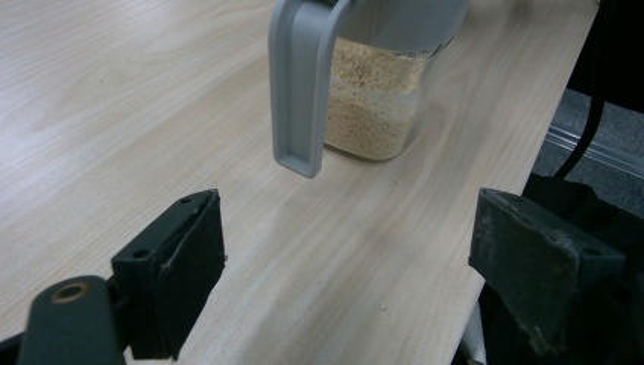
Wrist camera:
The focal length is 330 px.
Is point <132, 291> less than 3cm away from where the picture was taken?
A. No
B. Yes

A

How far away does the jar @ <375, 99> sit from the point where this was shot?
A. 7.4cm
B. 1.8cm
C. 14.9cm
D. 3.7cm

C

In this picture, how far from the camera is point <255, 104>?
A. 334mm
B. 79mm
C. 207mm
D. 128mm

C

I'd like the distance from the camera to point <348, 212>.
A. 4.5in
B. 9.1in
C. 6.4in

C

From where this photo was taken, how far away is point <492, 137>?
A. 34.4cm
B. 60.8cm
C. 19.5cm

C

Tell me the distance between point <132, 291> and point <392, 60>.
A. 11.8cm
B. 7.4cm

A

